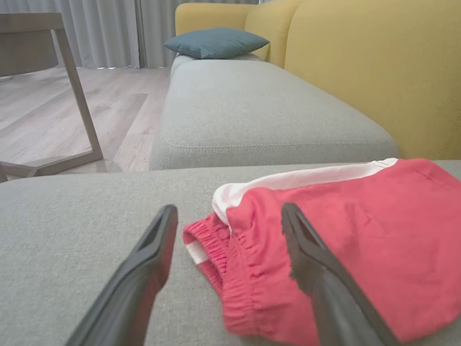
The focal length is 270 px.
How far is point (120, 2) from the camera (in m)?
2.950
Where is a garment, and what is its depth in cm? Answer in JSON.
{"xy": [409, 228], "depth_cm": 22.1}
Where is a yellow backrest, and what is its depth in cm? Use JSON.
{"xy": [442, 56], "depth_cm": 51.7}
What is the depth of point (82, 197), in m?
0.308
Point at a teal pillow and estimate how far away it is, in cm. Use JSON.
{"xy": [221, 43], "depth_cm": 147.0}
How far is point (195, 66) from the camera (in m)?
1.193
